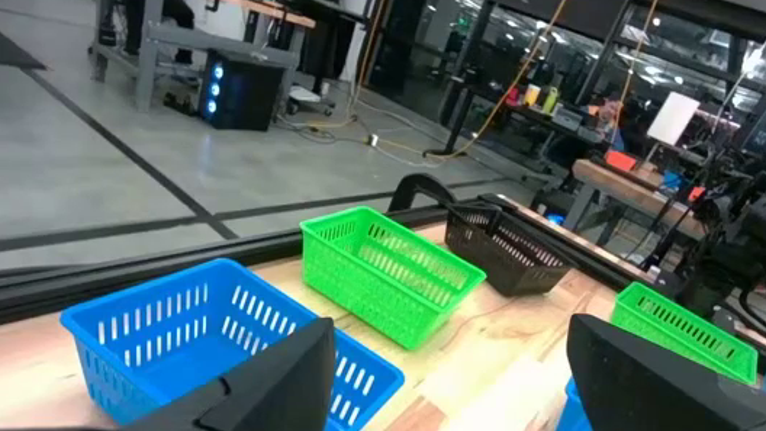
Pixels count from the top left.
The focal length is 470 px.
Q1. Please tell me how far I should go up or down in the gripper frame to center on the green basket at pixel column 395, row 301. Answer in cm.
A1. 11.4 cm down

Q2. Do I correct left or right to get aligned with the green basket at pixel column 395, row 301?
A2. Left

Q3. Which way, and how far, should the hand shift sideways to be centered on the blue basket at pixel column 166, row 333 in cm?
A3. 16.5 cm left

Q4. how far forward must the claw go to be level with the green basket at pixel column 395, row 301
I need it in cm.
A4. 26.1 cm

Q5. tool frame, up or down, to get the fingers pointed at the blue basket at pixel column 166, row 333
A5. Down

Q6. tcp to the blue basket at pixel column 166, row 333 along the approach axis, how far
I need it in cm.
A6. 16.6 cm

